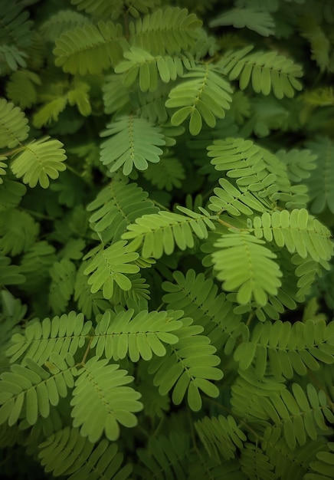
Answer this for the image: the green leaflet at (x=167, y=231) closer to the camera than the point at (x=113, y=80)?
yes
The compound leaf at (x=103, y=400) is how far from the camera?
about 261 mm
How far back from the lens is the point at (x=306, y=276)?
about 301 mm
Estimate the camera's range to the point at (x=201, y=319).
about 308 mm
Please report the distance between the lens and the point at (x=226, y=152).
about 331 mm
